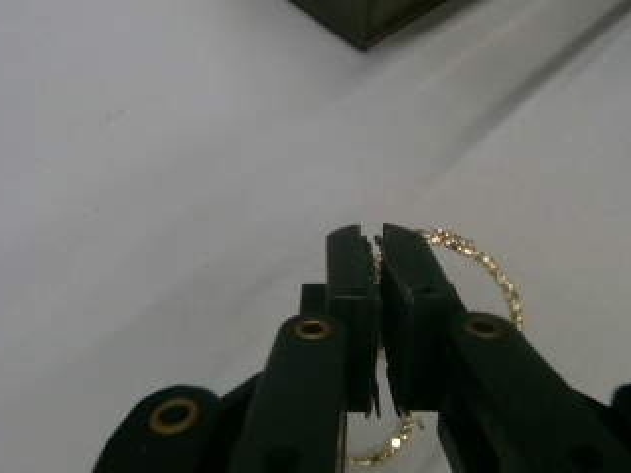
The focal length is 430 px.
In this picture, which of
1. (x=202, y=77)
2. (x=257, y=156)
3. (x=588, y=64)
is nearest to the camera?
(x=257, y=156)

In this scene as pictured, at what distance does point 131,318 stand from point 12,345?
0.129 feet

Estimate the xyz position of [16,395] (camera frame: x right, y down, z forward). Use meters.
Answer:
(-0.098, 0.052, 0.142)

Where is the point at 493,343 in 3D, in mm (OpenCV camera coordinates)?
(29, 17, 68)

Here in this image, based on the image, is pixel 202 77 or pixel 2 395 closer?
pixel 2 395

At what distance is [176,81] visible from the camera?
215 millimetres

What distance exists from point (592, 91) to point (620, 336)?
0.458 ft

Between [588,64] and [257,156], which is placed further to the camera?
[588,64]

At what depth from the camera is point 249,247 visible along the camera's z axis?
0.564 ft

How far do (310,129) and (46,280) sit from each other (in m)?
0.13

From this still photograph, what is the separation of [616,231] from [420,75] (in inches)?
4.77

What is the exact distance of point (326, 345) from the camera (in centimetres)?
6.9

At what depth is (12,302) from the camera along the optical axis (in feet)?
0.51

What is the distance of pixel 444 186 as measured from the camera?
191 mm

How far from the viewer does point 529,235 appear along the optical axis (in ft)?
0.59

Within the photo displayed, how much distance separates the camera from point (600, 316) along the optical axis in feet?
0.54

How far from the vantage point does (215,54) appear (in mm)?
226

